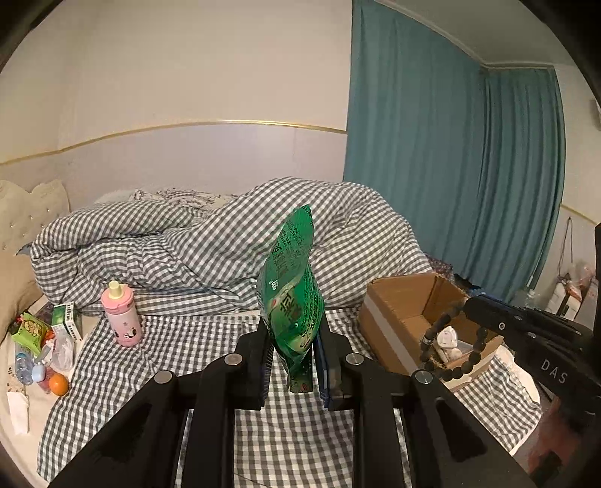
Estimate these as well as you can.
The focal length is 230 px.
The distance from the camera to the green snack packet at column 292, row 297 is 8.5cm.
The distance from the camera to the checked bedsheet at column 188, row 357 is 44.0cm.
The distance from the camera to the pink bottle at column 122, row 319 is 40.5cm.
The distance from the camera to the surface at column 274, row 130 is 120.3cm.
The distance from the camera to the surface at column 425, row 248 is 191.9cm.
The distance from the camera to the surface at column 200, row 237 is 50.3cm.
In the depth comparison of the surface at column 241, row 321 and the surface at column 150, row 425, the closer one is the surface at column 150, row 425.
